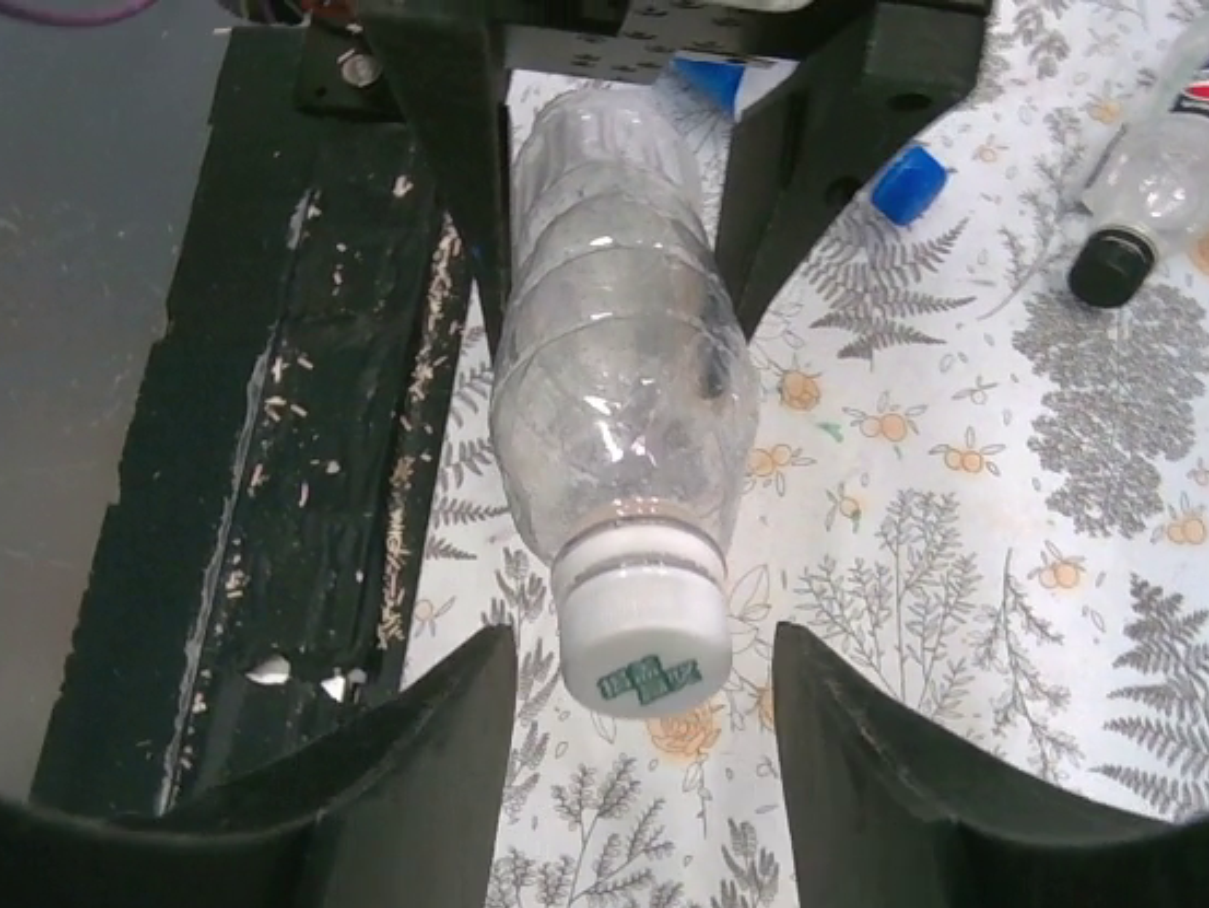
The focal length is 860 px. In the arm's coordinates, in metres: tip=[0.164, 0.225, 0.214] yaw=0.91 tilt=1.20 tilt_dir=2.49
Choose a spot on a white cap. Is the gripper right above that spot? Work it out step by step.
White cap: at (646, 631)
Where the gripper would land: (644, 645)
Gap right in the image ≈ 0.001 m
Gap up in the image ≈ -0.001 m
Image right, in the arm's axes = (cos(yaw), sin(yaw)) = (cos(0.91), sin(0.91)) = (0.614, 0.790)
Image up, in the arm's axes = (-sin(yaw), cos(yaw)) = (-0.790, 0.614)
Move = gap right × image right + gap up × image up = 0.001 × (0.614, 0.790) + (-0.001) × (-0.790, 0.614) = (0.001, 0.000) m
New position = tip + move = (0.164, 0.225) + (0.001, 0.000) = (0.165, 0.225) m
Length of the move = √(0.001² + 0.000²) = 0.001 m
Lined up (within 0.02 m)? 0.001 < 0.02, so yes
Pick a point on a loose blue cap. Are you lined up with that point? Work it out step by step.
Loose blue cap: at (908, 184)
Where the gripper would land: (644, 645)
Gap right in the image ≈ 0.108 m
Gap up in the image ≈ 0.228 m
Image right, in the arm's axes = (cos(yaw), sin(yaw)) = (cos(0.91), sin(0.91)) = (0.614, 0.790)
Image up, in the arm's axes = (-sin(yaw), cos(yaw)) = (-0.790, 0.614)
Move = gap right × image right + gap up × image up = 0.108 × (0.614, 0.790) + 0.228 × (-0.790, 0.614) = (-0.114, 0.225) m
New position = tip + move = (0.164, 0.225) + (-0.114, 0.225) = (0.050, 0.450) m
Length of the move = √((-0.114)² + 0.225²) = 0.252 m
Lined up (within 0.02 m)? 0.252 ≥ 0.02, so no
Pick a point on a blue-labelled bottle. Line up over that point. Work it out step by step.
Blue-labelled bottle: at (1199, 121)
Where the gripper would land: (644, 645)
Gap right in the image ≈ 0.225 m
Gap up in the image ≈ 0.247 m
Image right, in the arm's axes = (cos(yaw), sin(yaw)) = (cos(0.91), sin(0.91)) = (0.614, 0.790)
Image up, in the arm's axes = (-sin(yaw), cos(yaw)) = (-0.790, 0.614)
Move = gap right × image right + gap up × image up = 0.225 × (0.614, 0.790) + 0.247 × (-0.790, 0.614) = (-0.057, 0.329) m
New position = tip + move = (0.164, 0.225) + (-0.057, 0.329) = (0.107, 0.554) m
Length of the move = √((-0.057)² + 0.329²) = 0.334 m
Lined up before the move (within 0.02 m)? 0.334 ≥ 0.02, so no
